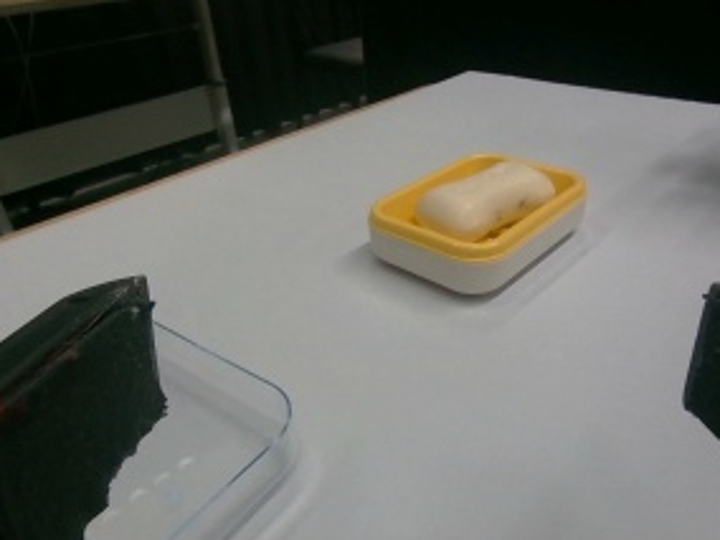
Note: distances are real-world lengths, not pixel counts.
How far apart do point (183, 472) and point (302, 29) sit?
7.912 feet

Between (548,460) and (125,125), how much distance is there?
185.7 centimetres

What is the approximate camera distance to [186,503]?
8.39 inches

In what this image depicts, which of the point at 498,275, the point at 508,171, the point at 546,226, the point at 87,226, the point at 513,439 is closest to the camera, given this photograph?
the point at 513,439

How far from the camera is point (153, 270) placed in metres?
0.372

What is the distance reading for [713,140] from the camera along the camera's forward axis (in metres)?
0.490

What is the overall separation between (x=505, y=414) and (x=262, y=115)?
2.338 metres

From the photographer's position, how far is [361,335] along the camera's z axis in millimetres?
294

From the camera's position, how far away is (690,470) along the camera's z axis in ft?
0.677

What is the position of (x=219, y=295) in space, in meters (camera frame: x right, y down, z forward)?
(-0.086, 0.016, 0.339)

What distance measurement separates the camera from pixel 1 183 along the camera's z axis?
64.30 inches

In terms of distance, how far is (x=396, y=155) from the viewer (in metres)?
0.518

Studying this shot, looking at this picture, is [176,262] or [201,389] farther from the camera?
[176,262]

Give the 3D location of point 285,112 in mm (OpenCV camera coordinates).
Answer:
(-332, -698, 2470)

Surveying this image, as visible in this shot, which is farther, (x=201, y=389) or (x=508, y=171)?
(x=508, y=171)

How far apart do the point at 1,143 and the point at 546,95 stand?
1.567 meters

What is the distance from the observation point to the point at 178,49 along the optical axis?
203.7 cm

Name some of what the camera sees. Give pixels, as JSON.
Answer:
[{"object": "clear plastic lid", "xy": [201, 465]}]
